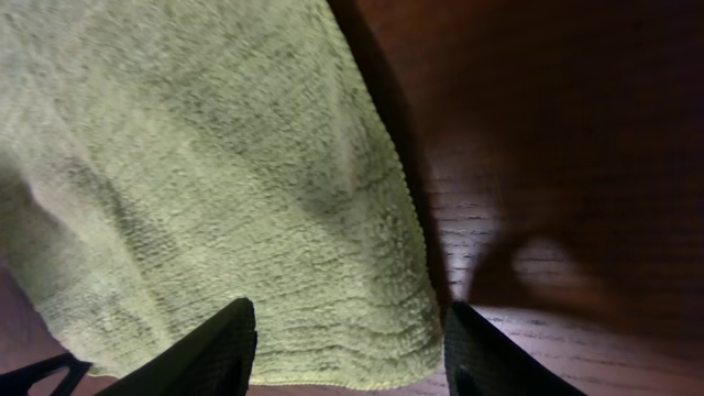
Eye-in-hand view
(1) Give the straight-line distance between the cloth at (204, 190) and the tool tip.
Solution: ~7.3cm
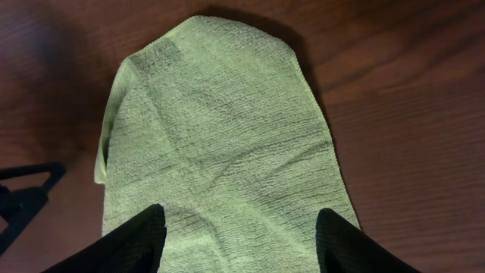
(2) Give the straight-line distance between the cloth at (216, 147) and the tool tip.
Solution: ~15.4cm
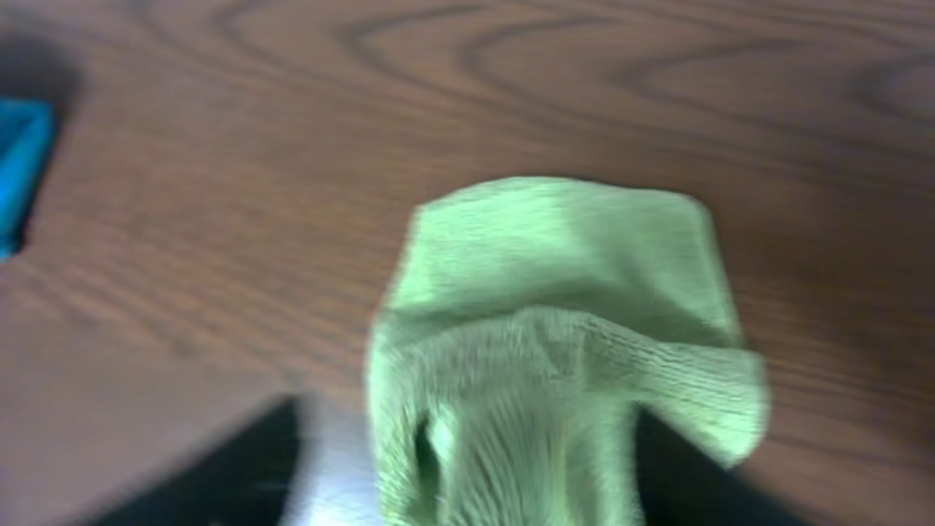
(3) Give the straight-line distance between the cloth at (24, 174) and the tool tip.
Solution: ~41.2cm
